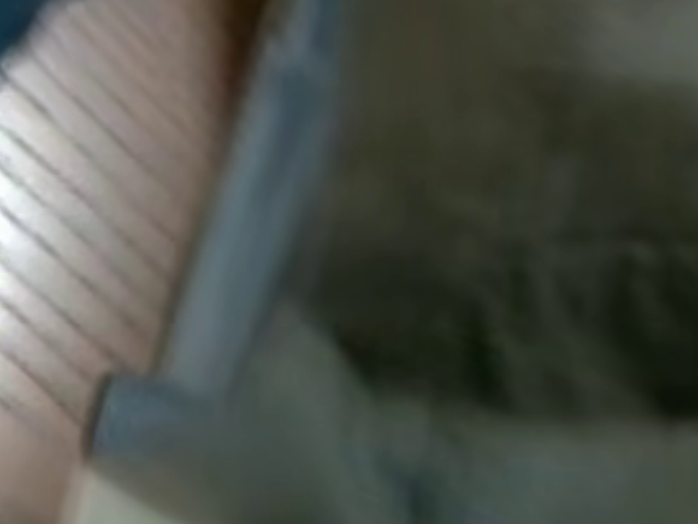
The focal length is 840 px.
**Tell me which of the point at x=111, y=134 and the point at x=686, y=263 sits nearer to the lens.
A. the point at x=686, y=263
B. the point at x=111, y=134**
B

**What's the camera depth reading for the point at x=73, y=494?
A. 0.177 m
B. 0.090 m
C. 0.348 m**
A

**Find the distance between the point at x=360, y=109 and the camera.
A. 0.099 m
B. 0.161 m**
B

